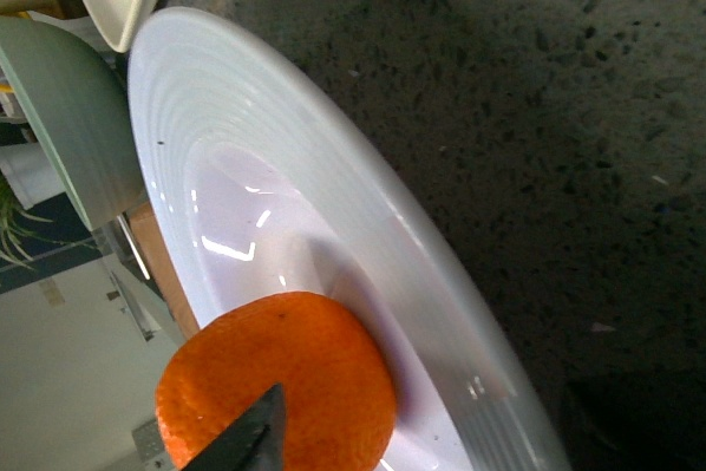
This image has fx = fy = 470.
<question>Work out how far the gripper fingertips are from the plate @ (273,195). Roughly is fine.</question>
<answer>It's 3 inches.</answer>
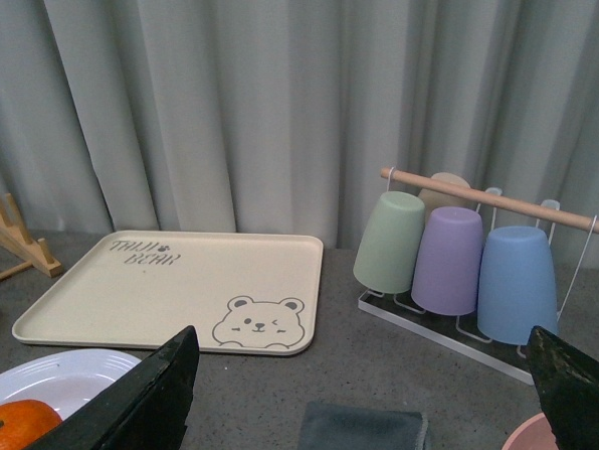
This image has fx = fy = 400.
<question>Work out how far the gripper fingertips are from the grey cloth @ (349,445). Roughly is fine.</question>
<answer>It's 12 inches.</answer>
